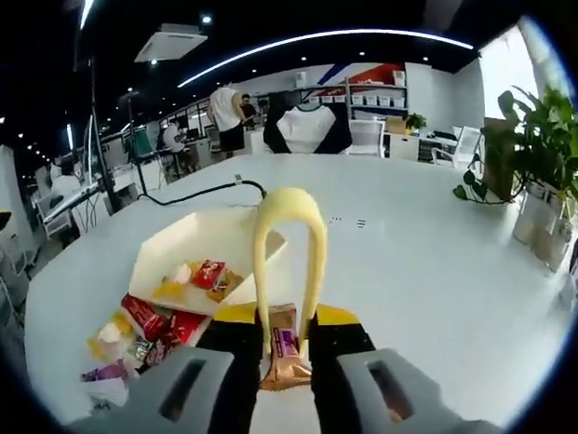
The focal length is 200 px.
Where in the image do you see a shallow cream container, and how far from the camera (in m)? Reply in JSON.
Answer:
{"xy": [172, 250], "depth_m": 0.264}

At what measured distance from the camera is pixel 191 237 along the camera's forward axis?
29.2 cm

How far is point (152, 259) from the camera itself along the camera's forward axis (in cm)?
22.7

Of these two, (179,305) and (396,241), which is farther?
(396,241)

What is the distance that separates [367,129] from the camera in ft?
6.006

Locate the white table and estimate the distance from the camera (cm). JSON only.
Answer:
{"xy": [438, 273], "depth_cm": 17.8}

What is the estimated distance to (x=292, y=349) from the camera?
0.114 m

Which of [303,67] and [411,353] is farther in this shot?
[303,67]

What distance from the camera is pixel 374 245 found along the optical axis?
0.246 m

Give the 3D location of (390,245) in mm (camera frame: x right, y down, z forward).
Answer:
(138, 39, 240)

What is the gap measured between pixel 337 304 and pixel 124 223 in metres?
0.532

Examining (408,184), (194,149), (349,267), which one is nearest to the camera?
(349,267)

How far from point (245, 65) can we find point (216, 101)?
281.1cm

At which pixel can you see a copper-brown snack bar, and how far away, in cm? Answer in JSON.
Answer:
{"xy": [283, 352], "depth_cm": 11.2}

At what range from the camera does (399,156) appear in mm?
2101

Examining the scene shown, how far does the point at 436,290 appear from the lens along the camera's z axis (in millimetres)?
158

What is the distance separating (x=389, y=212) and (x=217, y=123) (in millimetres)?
2983

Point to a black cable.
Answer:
(201, 194)

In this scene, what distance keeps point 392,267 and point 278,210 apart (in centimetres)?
20.2

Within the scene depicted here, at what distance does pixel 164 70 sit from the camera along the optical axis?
273.3 cm

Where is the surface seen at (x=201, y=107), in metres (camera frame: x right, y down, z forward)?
(-2.563, -3.220, 4.697)

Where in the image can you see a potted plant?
(541,152)
